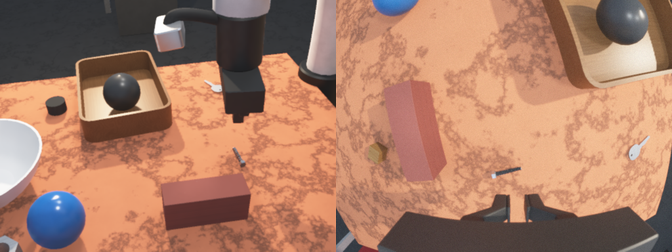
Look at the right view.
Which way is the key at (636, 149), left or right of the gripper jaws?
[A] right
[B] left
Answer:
[A]
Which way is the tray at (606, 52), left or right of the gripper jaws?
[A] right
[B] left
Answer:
[A]
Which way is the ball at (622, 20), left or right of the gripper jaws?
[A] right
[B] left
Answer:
[A]
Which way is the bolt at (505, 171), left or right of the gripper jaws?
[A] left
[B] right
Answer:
[A]
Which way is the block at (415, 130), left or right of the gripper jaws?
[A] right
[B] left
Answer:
[B]
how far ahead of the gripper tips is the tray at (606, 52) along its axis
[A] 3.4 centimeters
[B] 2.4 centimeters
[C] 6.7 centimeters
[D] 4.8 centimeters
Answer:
[C]
